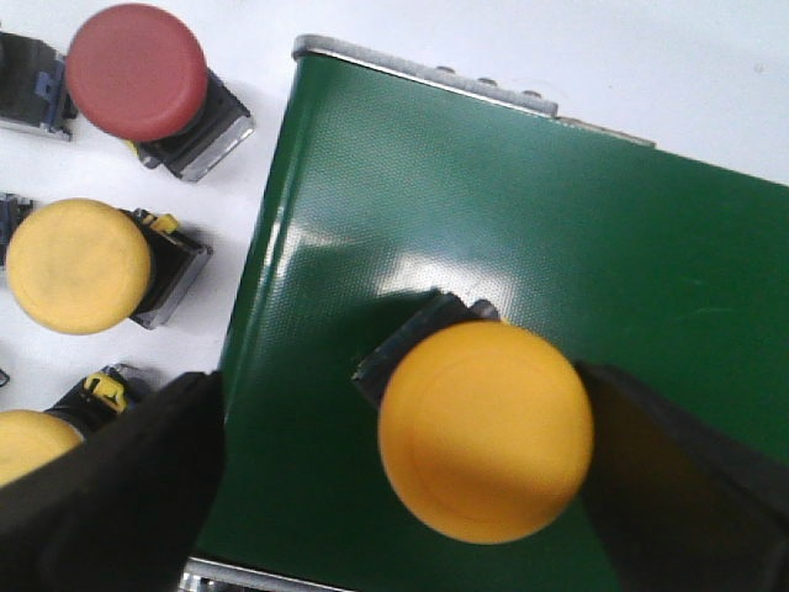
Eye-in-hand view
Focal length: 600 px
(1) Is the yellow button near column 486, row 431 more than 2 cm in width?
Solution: Yes
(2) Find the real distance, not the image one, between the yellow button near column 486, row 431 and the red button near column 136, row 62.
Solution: 13.9 cm
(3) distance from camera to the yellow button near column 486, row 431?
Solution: 10.2 cm
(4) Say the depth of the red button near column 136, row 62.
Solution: 16.9 cm
